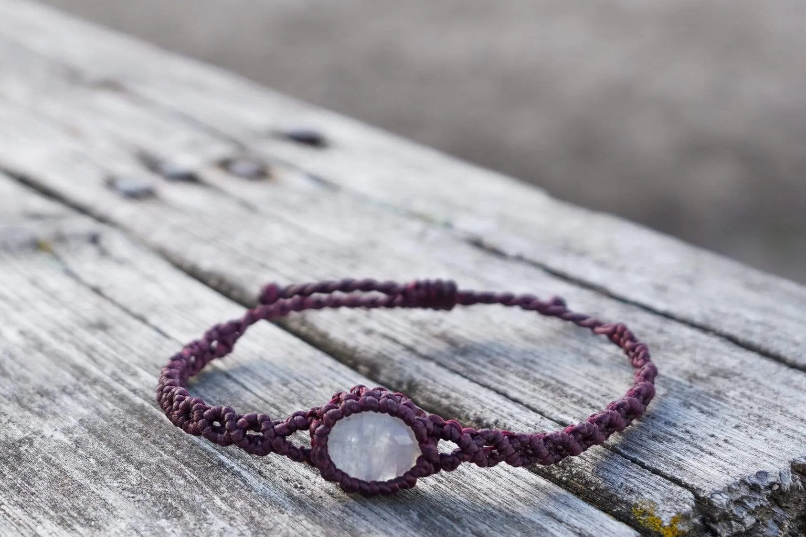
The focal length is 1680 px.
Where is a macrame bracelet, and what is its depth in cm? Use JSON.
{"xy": [385, 412], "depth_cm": 22.4}
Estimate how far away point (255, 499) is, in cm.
22.1
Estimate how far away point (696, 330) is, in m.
0.28
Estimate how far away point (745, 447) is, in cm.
23.6
